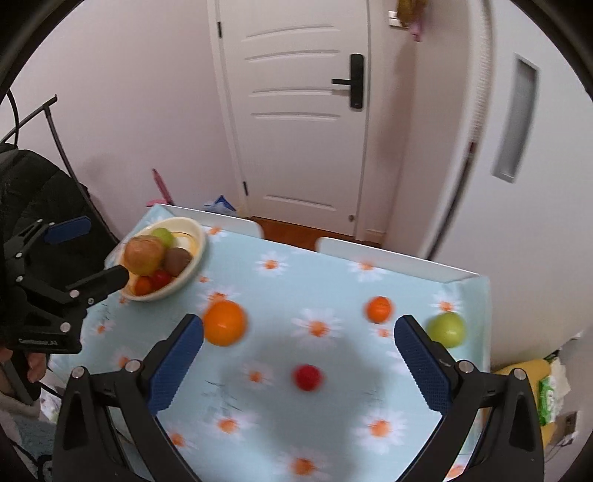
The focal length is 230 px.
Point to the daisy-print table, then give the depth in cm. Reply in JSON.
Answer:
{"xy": [334, 282], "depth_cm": 33.2}

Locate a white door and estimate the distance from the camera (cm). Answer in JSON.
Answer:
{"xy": [297, 111], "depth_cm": 98.8}

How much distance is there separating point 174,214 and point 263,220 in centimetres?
117.2

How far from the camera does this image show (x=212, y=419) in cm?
20.1

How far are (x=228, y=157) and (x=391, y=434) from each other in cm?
147.5

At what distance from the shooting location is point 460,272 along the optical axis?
0.928 feet

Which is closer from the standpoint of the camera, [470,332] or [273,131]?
[470,332]

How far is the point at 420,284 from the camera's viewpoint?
1.029ft

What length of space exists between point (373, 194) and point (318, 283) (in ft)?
3.271

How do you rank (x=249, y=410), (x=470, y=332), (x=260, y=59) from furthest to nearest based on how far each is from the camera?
(x=260, y=59), (x=470, y=332), (x=249, y=410)

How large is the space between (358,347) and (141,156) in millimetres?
1018

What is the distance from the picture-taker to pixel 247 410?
212 millimetres

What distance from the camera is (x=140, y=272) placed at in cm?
29.2

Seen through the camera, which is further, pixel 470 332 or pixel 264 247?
pixel 264 247

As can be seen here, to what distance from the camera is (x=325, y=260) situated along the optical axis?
359mm

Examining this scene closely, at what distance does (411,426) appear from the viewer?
0.591 feet

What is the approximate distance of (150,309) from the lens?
30.9 cm

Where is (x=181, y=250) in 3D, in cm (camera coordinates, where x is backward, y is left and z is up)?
(-34.1, 19.1, 0.4)

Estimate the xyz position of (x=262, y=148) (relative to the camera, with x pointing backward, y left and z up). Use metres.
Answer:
(-1.213, 0.202, 0.608)
